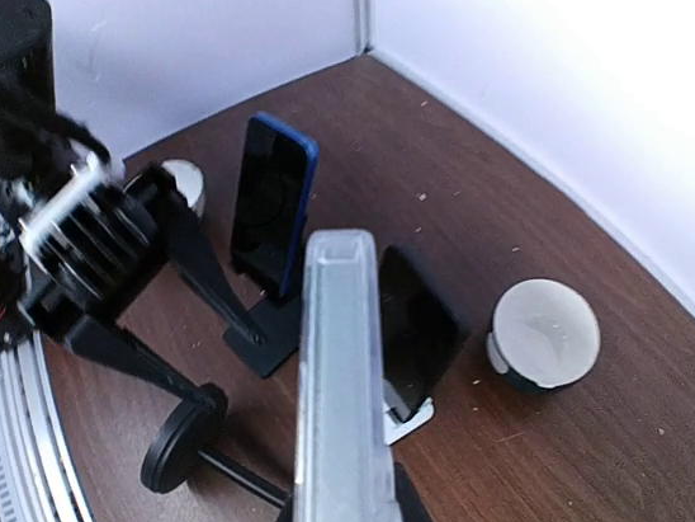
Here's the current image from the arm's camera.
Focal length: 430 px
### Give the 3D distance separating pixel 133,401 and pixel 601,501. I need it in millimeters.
492 mm

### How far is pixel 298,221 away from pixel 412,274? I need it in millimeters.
113 mm

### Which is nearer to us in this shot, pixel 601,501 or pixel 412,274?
pixel 412,274

